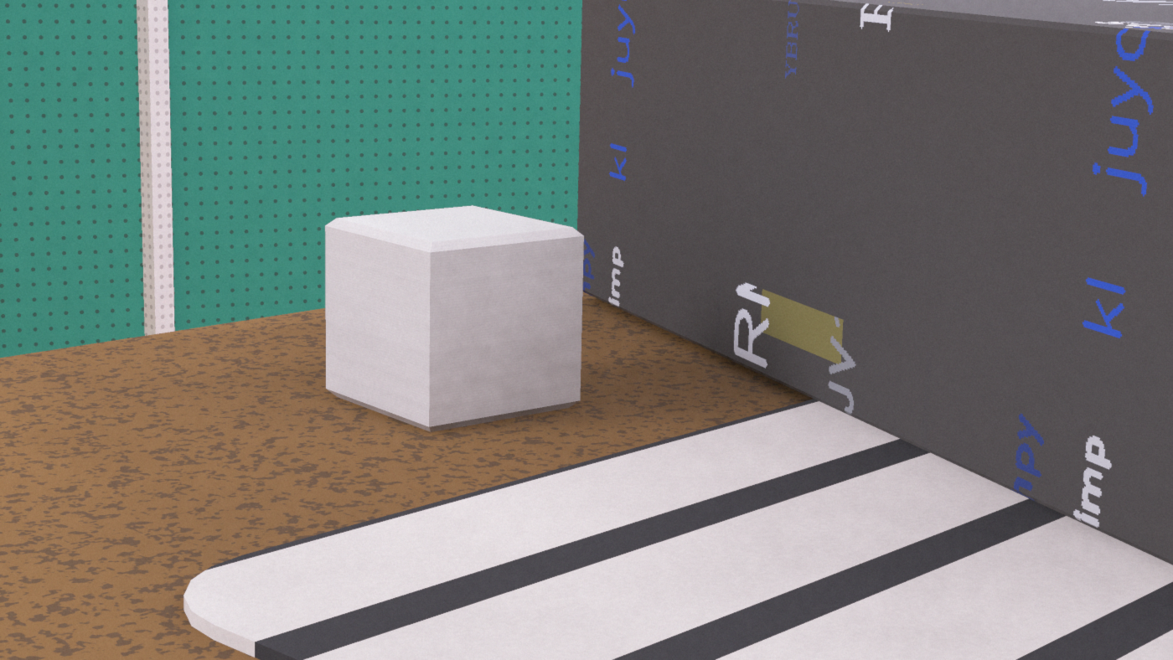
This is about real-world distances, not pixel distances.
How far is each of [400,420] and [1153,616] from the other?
122mm

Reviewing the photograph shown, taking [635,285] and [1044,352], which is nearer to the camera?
[1044,352]

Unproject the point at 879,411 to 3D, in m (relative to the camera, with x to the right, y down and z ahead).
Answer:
(0.043, 0.012, 0.288)

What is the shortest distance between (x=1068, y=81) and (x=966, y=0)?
6.8 cm

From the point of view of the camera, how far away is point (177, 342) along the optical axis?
1.130 ft

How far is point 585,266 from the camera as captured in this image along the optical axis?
1.268ft

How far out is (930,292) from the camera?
0.274 meters

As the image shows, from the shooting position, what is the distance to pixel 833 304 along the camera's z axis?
29.9 centimetres

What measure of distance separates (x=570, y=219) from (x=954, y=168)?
310.8cm

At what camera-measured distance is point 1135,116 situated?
0.231m

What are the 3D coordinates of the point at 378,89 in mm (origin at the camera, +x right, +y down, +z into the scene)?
(-339, -393, 3201)

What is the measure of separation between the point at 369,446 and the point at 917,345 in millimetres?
79

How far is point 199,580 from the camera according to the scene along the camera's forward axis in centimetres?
21.9

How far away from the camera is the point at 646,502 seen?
251 mm

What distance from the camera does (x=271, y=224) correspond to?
3.183 metres

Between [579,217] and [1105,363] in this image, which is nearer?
[1105,363]

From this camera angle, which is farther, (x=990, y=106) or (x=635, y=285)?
(x=635, y=285)
